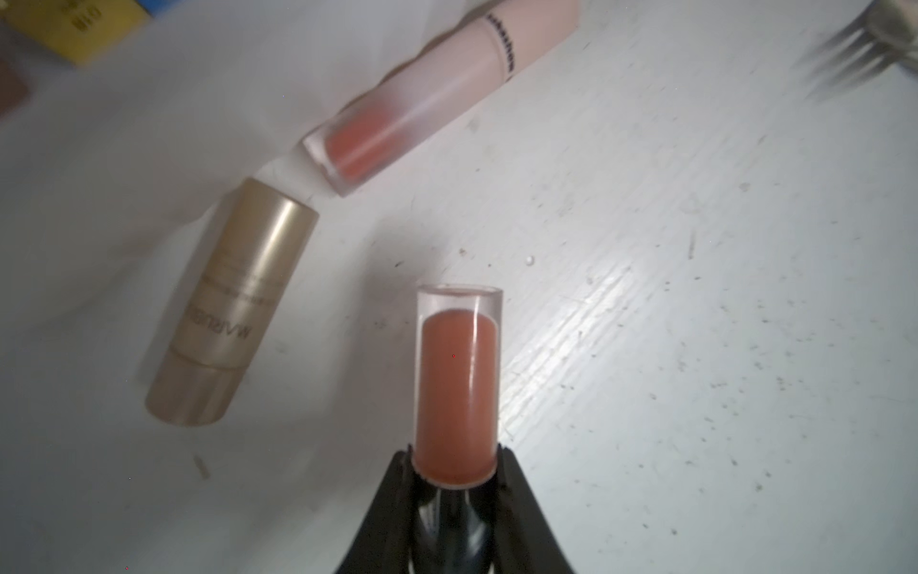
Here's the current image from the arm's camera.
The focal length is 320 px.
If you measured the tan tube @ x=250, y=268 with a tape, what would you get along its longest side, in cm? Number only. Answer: 6.4
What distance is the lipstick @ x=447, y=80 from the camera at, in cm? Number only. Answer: 9.6
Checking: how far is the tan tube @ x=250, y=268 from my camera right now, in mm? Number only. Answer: 88
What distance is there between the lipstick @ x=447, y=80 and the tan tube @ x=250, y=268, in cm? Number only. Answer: 7.5
